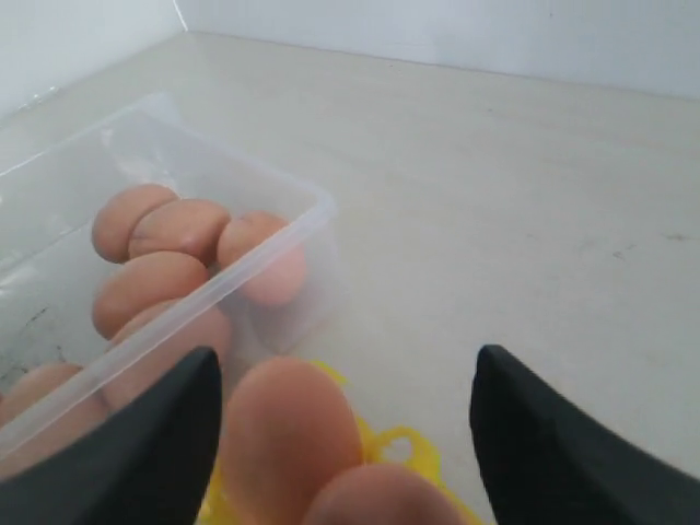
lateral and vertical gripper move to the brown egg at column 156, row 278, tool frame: Left by 8.9 cm / down by 3.5 cm
